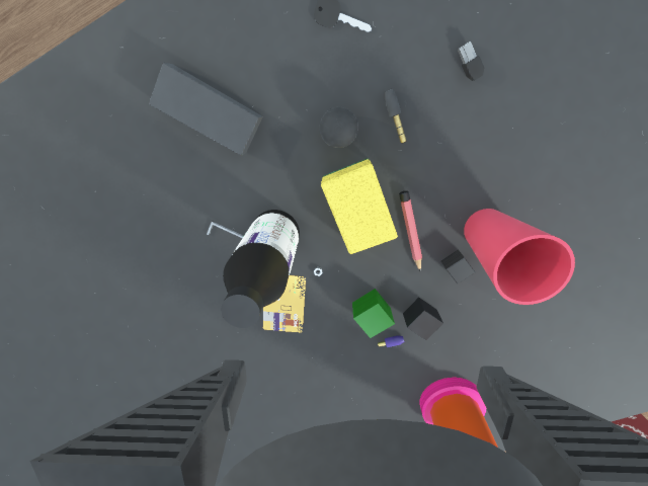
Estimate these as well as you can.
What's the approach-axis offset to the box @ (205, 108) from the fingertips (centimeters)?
roughly 27.0 centimeters
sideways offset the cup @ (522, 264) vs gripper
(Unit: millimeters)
right: 186 millimeters
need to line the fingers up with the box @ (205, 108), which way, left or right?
left
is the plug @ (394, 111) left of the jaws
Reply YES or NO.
NO
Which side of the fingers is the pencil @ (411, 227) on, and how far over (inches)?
right: 3.1 inches
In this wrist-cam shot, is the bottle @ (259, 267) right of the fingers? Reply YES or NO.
NO
